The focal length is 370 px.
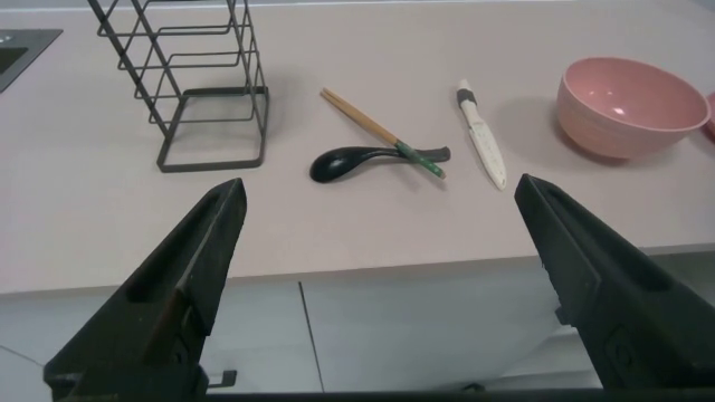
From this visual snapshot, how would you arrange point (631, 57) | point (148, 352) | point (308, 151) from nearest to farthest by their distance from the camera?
point (148, 352), point (308, 151), point (631, 57)

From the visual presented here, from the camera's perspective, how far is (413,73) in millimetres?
571

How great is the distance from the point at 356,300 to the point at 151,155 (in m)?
0.298

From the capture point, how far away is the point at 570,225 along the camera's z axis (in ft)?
0.322

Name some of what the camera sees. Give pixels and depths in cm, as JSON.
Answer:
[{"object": "rack", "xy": [207, 78], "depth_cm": 53.6}, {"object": "spoon", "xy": [346, 163], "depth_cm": 39.7}, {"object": "knife", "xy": [480, 128], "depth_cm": 46.5}]

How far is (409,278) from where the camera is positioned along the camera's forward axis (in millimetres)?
387

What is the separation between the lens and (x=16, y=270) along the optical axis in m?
0.335

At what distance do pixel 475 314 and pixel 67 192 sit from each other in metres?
0.521

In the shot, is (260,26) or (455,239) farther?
(260,26)

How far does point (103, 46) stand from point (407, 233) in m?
0.611

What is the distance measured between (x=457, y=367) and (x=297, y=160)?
1.987ft

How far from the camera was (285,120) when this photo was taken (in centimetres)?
48.1

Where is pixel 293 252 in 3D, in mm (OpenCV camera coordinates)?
(-61, 44, 348)

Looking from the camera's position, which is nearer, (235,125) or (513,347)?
(235,125)

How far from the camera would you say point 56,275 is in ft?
1.086

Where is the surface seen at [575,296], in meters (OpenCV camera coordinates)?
(0.055, 0.023, 0.092)

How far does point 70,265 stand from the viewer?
33.8 cm

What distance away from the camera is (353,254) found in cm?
34.9
